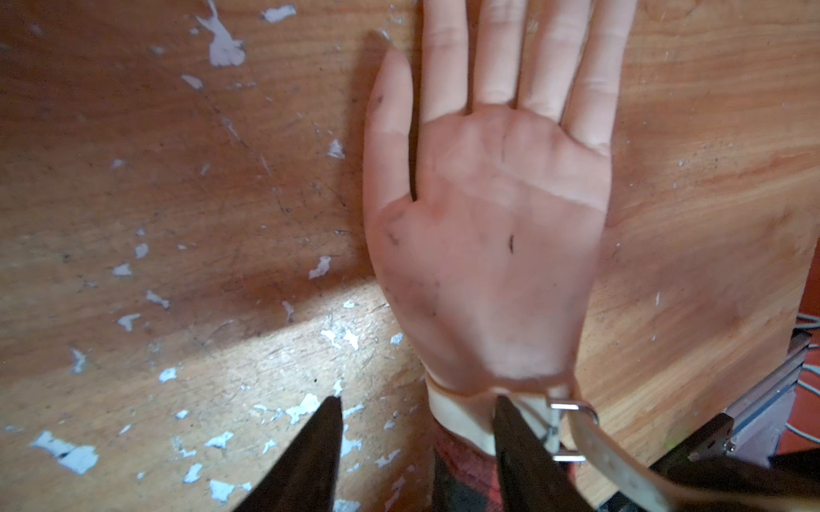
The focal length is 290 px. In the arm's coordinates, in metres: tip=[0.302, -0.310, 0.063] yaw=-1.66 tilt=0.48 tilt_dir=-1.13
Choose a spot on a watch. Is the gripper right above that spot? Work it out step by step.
Watch: pixel (461, 412)
Where the gripper would land: (375, 340)
Error right in the image ≈ 0.020 m
Error up in the image ≈ -0.010 m
Image right, in the arm's axes = (cos(yaw), sin(yaw)) = (cos(-1.66), sin(-1.66)) = (-0.089, -0.996)
Image up, in the arm's axes = (-sin(yaw), cos(yaw)) = (0.996, -0.089)
Move = error right × image right + error up × image up = 0.020 × (-0.089, -0.996) + (-0.010) × (0.996, -0.089) = (-0.012, -0.019) m
Goal = tip + move = (0.302, -0.310) + (-0.012, -0.019) = (0.290, -0.329) m
Length of the move = √((-0.012)² + (-0.019)²) = 0.022 m
Lined up (within 0.02 m)? 0.022 ≥ 0.02, so no
